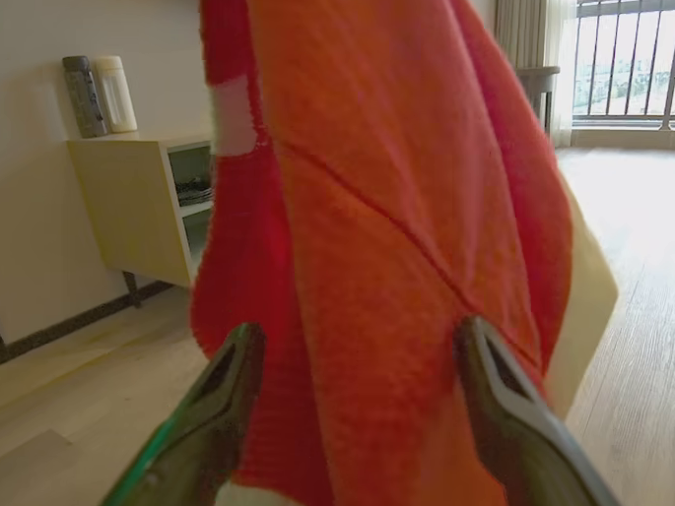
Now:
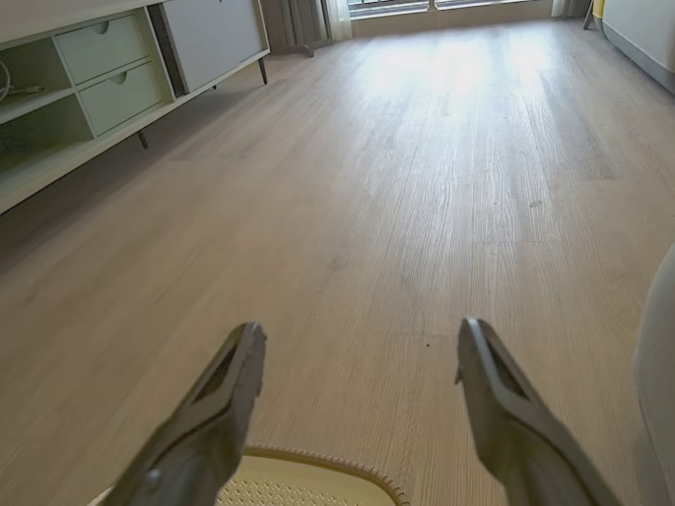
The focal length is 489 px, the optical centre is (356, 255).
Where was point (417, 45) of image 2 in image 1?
[638, 164]
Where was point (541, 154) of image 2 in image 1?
out of view
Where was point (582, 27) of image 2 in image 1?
out of view
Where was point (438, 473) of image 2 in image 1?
out of view
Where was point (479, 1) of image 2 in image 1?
out of view
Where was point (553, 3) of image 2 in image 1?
out of view
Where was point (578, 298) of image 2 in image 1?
out of view
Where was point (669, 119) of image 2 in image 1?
out of view
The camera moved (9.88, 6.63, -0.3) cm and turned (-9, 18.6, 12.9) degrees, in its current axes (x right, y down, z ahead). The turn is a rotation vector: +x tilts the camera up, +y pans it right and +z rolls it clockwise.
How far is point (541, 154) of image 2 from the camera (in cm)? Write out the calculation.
Match in image 1: out of view, so can't triangulate
Depth by eye ≈ 139.4 cm
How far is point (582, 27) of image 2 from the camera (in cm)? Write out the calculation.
Match in image 1: out of view, so can't triangulate
Depth by eye ≈ 281.4 cm
